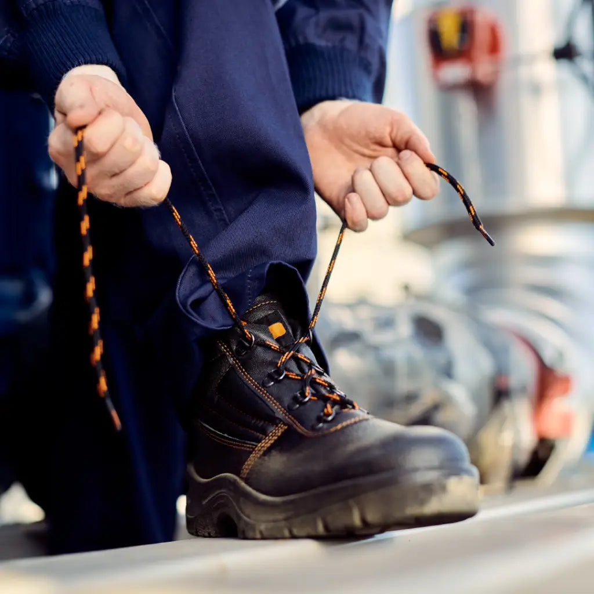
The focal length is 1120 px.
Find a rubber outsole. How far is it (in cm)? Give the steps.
Location: (330, 505)
Edges: (186, 513), (478, 498)
Apparent size = sqrt((478 - 186)^2 + (513 - 498)^2) = 292 px
Physical size ≈ 28.5 cm
Depth = focal length * physical size / apparent size = 1120 * 28.5 / 292 = 109.3 cm
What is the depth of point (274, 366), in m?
1.217
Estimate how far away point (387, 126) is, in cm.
137.5
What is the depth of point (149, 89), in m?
1.351
